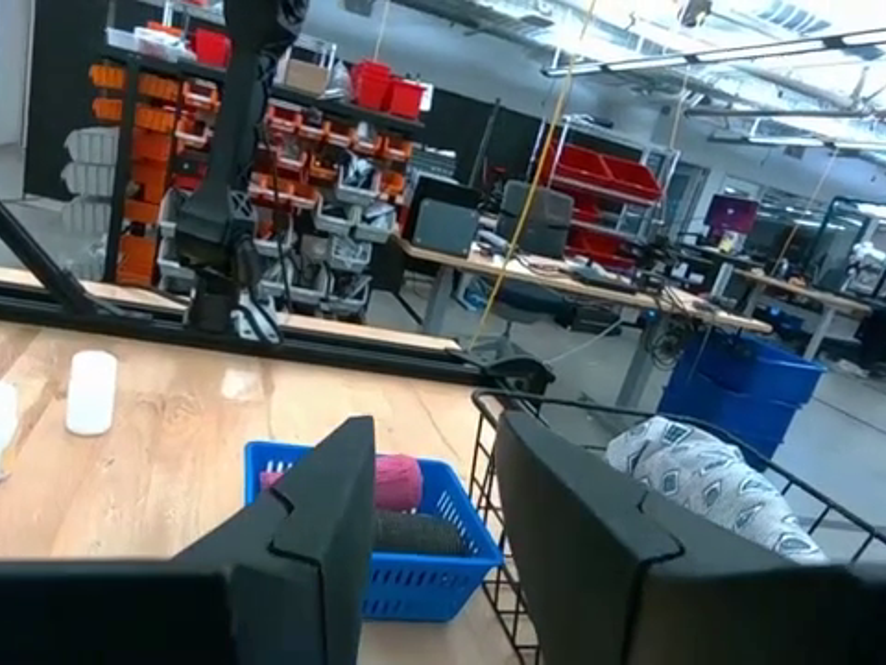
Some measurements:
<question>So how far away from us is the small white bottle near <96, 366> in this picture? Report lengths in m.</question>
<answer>The small white bottle near <96, 366> is at a depth of 0.466 m.</answer>
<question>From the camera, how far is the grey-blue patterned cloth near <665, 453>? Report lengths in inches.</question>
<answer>The camera sees the grey-blue patterned cloth near <665, 453> at a depth of 16.2 in.</answer>
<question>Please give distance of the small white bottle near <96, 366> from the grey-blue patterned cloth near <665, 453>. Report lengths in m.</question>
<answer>Between the small white bottle near <96, 366> and the grey-blue patterned cloth near <665, 453>, the distance is 0.429 m.</answer>
